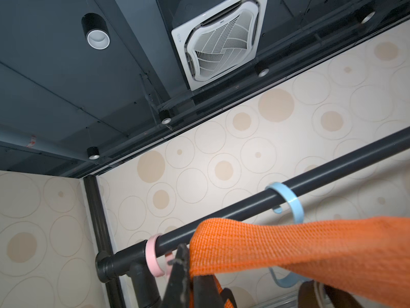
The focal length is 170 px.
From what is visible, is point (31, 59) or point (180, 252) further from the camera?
point (31, 59)

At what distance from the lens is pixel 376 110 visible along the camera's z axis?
52.2 cm

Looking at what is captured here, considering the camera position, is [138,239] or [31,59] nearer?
[138,239]

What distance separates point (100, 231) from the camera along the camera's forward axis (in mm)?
527

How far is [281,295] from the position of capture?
0.469m

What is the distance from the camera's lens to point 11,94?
1968 mm

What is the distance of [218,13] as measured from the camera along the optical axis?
159.5cm

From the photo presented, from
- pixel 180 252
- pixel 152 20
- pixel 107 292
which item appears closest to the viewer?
pixel 180 252

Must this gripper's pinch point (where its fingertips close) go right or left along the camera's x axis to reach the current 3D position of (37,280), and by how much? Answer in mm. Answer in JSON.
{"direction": "left", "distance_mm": 351}

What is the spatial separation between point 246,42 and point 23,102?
2.983m

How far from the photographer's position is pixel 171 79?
7.637 feet

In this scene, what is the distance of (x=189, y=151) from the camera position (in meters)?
0.567

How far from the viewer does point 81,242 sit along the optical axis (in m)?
0.474

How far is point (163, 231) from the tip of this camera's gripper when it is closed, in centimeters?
48.9

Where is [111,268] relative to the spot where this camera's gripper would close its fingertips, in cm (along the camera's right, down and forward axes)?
(-9.2, 6.4, 8.1)

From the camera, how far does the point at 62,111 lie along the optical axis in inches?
101.60

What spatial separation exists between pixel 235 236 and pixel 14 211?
1.649ft

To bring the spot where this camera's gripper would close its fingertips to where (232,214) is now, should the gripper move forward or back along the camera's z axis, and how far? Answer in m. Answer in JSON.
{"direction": "forward", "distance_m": 0.086}

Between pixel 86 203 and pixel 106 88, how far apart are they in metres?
2.624

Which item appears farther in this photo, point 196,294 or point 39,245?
point 39,245

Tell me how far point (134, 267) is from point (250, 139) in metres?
0.458

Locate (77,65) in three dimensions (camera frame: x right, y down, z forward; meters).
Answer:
(-1.644, -1.064, 2.080)

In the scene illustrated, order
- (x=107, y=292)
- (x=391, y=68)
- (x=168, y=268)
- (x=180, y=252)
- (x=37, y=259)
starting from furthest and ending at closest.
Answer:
(x=391, y=68), (x=107, y=292), (x=37, y=259), (x=168, y=268), (x=180, y=252)

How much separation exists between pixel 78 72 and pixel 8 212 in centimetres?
251.3

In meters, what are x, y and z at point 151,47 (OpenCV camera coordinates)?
(-0.573, -1.057, 1.789)

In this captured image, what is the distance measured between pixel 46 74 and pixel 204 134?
2601 millimetres

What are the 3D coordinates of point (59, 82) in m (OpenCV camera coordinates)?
(-1.984, -0.898, 2.158)
